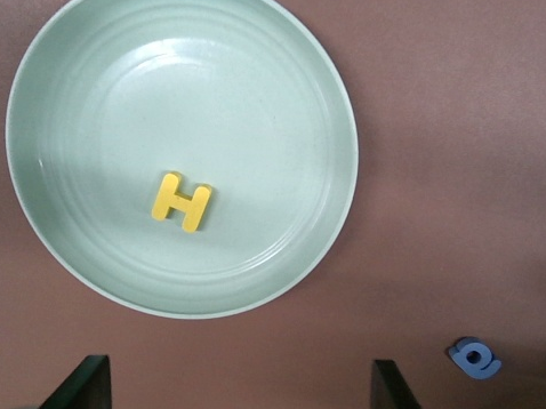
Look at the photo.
The gripper-frame move from the fingertips to the mint green plate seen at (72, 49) is 10.0 centimetres left, 14.6 centimetres up and 9.4 centimetres forward.
